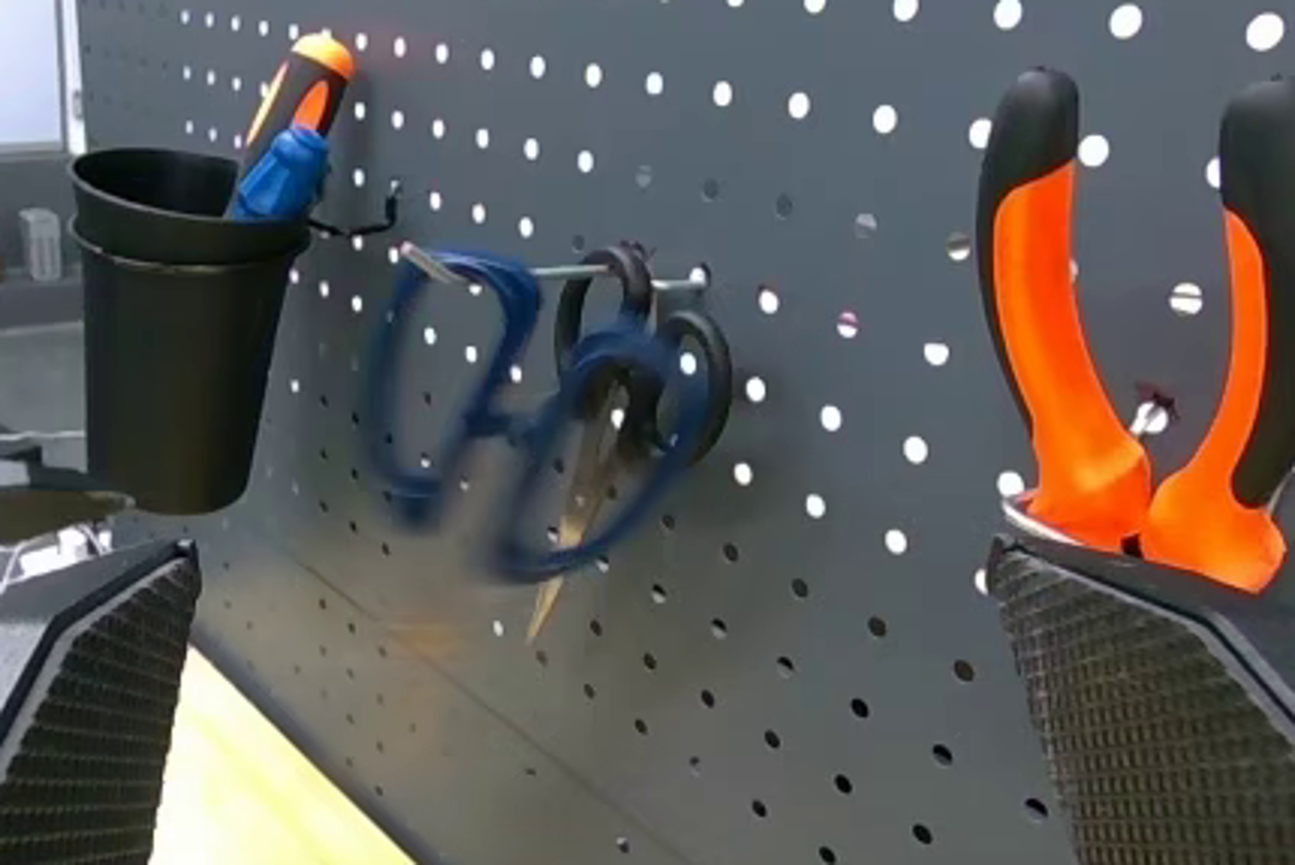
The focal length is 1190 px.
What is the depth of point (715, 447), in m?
0.315
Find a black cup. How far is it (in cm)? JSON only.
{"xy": [182, 278], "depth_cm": 38.6}
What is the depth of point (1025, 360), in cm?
19.6
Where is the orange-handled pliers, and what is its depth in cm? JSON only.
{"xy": [1206, 525], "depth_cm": 20.0}
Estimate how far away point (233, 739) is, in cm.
54.5
